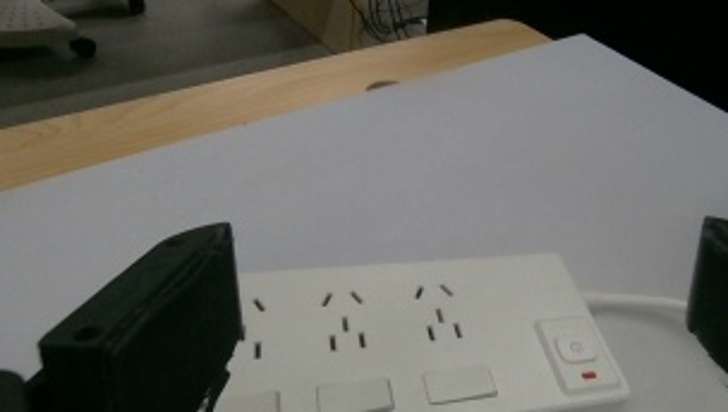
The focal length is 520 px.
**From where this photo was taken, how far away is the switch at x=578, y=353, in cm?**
22.6 cm

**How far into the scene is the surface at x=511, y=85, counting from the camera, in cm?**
45.8 cm

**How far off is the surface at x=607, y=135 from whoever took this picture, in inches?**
16.2 in

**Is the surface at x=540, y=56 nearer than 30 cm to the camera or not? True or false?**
false

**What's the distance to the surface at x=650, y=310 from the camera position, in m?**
0.280 m

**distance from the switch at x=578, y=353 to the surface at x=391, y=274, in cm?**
9.4 cm

